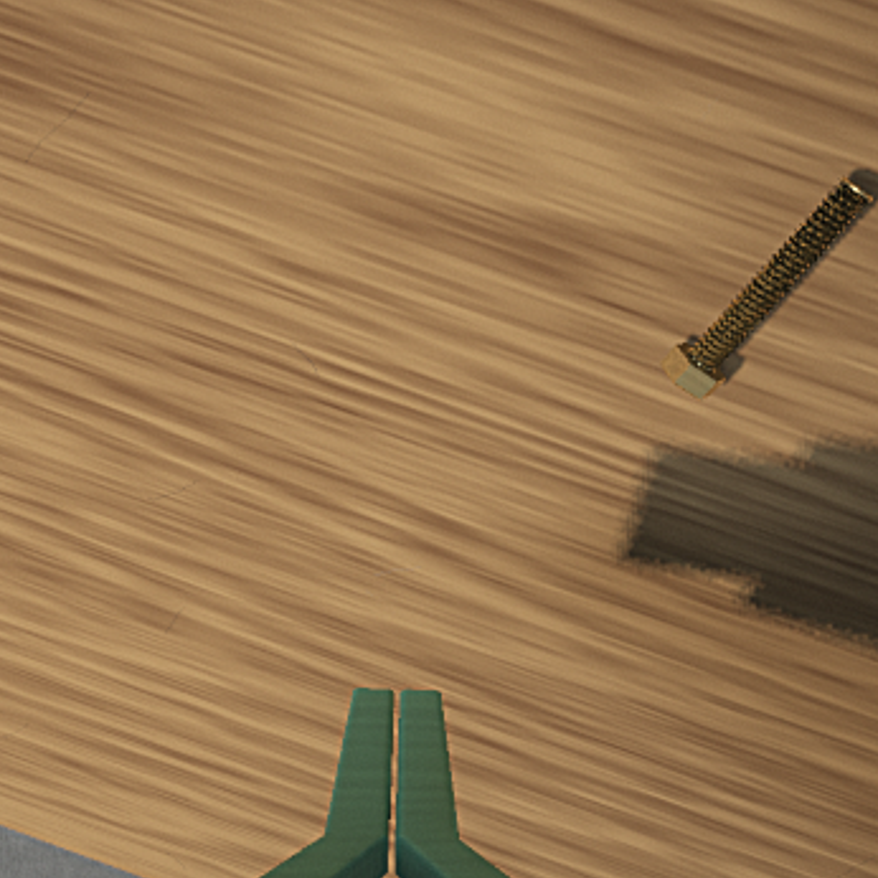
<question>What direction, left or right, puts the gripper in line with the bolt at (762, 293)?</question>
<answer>Right.</answer>
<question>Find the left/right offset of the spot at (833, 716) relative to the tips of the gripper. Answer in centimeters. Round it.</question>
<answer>Right by 9cm.</answer>
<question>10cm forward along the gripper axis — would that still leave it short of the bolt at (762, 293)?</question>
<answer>No.</answer>
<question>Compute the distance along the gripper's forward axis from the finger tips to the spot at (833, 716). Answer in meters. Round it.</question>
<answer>About 0.04m.</answer>
